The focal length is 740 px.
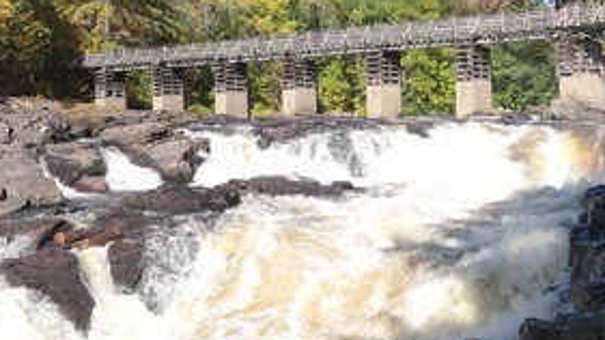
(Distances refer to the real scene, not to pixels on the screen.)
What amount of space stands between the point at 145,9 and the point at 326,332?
4613cm

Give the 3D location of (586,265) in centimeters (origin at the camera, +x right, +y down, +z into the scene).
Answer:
(411, 136, 1080)

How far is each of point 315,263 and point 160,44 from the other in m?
45.2

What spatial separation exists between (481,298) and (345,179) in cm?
1360

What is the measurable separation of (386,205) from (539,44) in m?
43.5

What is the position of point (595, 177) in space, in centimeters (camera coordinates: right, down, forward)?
(912, 20, 2295)

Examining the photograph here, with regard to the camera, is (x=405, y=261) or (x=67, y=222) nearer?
(x=405, y=261)

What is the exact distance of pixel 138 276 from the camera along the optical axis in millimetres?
14976

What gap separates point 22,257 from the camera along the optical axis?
15211mm

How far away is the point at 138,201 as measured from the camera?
66.6 ft

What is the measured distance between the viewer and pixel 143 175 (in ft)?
84.8

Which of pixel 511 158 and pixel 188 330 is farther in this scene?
pixel 511 158

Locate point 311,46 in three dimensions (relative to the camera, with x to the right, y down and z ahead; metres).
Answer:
(0.52, -7.49, 43.77)

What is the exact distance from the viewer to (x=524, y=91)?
5465cm

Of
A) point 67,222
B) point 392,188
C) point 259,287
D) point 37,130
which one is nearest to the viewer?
point 259,287

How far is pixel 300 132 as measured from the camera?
29115mm

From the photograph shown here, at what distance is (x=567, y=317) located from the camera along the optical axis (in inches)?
329

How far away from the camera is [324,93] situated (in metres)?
58.4

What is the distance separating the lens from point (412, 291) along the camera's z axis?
1317 centimetres

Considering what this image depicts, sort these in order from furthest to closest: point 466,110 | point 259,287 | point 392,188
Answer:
1. point 466,110
2. point 392,188
3. point 259,287

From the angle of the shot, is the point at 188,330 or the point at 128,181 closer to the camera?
the point at 188,330

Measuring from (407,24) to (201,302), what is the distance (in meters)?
30.4

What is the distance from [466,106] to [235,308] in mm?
28021
